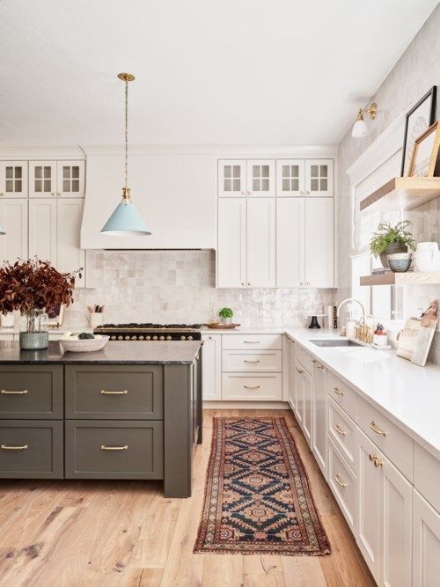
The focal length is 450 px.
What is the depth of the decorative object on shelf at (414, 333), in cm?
250.0
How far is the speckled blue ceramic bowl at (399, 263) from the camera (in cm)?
237.5
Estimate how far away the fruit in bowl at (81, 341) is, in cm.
287.7
